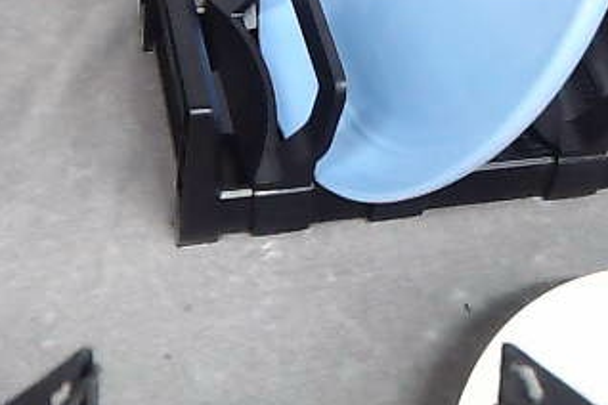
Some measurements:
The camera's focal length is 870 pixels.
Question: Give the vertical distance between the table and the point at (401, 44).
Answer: 5.8 centimetres.

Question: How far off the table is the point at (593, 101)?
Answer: 2.7 centimetres.

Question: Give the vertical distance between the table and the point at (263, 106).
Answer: 2.6 centimetres.

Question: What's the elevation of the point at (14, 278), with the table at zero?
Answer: 0.0 centimetres.

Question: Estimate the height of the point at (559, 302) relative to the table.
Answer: 2.3 centimetres.

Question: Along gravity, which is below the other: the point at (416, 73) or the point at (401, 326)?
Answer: The point at (401, 326).

